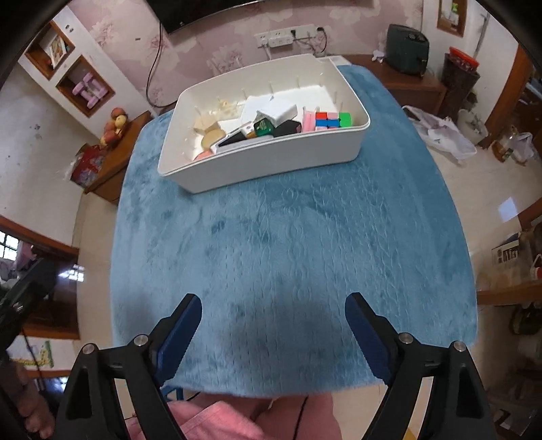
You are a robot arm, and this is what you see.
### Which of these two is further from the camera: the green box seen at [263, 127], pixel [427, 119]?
pixel [427, 119]

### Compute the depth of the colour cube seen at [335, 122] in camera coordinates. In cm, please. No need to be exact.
25cm

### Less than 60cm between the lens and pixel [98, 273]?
no

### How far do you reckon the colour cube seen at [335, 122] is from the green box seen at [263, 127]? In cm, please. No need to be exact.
10cm

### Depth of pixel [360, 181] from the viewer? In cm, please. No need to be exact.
28cm

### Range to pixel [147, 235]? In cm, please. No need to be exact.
33cm

